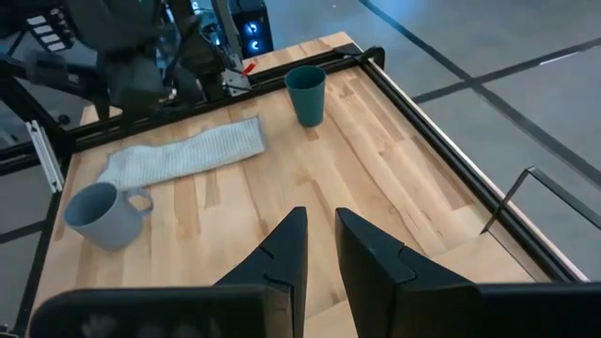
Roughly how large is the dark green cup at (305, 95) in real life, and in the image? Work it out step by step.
True size ≈ 12.4 cm
Edges: (305, 66), (305, 127)
Size in the image = 127 − 66 = 61 px
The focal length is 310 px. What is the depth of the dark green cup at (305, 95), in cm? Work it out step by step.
Depth = focal length × true size ÷ size in the image = 310 × 12.4 ÷ 61 = 63.0 cm
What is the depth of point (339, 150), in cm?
60.6
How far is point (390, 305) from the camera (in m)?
0.065
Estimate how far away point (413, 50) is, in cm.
232.7
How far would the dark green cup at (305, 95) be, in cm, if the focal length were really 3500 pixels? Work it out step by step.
Depth = focal length × true size ÷ size in the image = 3500 × 12.4 ÷ 61 = 711.5 cm
